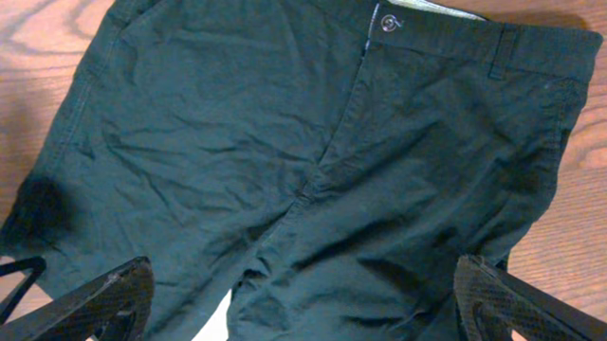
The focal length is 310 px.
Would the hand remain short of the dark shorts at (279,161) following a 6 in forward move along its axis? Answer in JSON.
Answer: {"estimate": true}
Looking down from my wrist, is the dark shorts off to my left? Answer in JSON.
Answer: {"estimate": true}
